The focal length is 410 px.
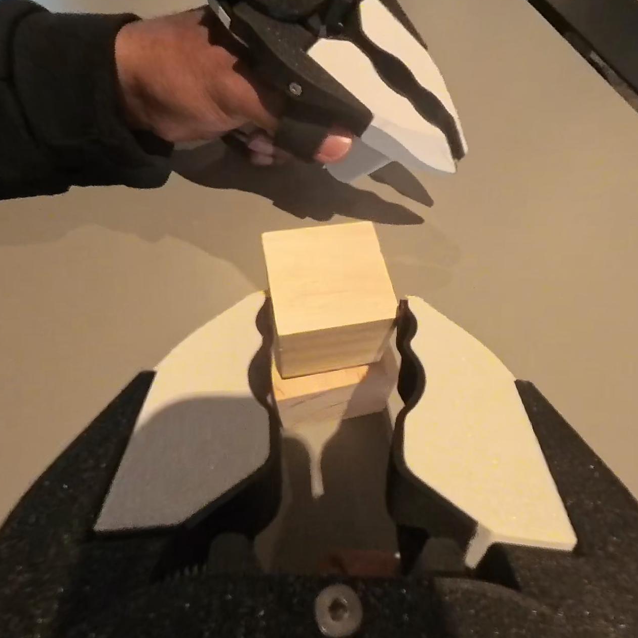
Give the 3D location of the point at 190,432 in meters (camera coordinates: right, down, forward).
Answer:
(-0.024, 0.021, 0.077)

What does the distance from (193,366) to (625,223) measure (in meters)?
0.30

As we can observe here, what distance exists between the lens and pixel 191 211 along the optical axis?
26.9 cm

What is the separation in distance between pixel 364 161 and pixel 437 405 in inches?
6.99

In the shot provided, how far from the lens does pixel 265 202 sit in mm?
274

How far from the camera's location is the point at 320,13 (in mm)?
201

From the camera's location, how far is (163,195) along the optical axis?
0.28 metres

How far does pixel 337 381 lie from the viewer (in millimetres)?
158

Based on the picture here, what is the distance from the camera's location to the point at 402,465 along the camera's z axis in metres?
0.07

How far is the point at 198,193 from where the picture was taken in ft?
0.91

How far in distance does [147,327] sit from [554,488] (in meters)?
0.21

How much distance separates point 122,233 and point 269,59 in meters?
0.14

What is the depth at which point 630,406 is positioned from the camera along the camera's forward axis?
0.20m

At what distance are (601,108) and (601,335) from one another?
8.50 inches

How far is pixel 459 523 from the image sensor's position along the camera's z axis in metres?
0.06

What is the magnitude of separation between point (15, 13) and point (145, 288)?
155mm

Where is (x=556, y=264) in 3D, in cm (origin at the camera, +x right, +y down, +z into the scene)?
(14.9, -3.4, 25.0)

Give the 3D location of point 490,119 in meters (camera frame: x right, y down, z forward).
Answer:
(0.135, -0.156, 0.317)
